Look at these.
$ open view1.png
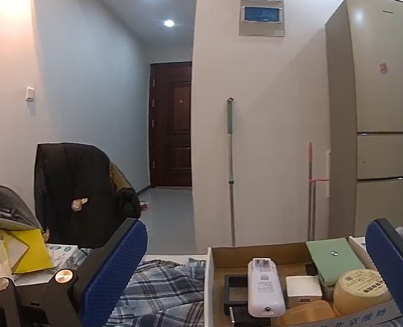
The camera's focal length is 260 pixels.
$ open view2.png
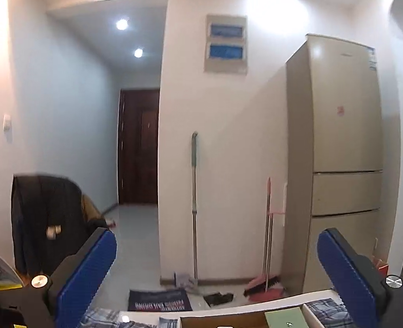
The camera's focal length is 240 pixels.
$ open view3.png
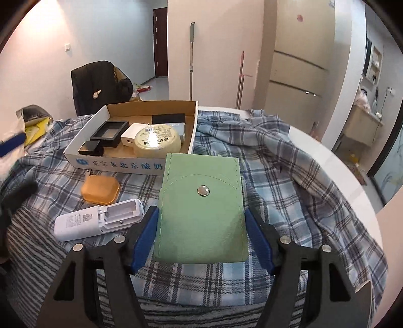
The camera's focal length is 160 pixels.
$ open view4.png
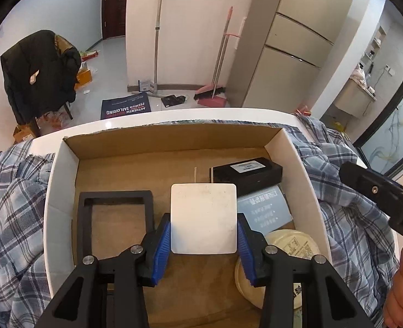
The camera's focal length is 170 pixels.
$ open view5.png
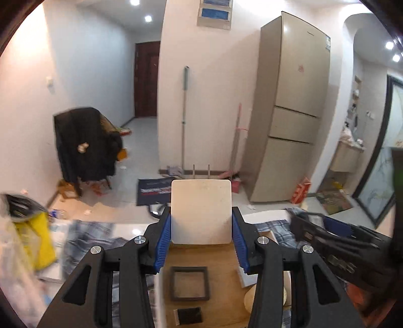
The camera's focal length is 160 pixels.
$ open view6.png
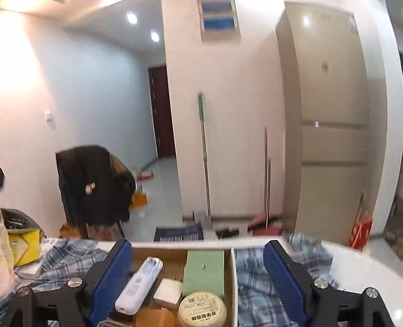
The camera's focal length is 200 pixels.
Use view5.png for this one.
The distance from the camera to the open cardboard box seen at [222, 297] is 21 cm.
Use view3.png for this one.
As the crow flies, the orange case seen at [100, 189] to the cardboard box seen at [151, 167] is 8 cm.
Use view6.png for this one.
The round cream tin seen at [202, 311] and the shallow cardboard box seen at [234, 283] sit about 8 cm from each other.
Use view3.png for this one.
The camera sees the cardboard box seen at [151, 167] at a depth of 21 cm.
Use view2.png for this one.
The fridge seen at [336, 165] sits 122 cm from the camera.
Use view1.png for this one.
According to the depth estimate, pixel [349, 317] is 21 cm from the camera.
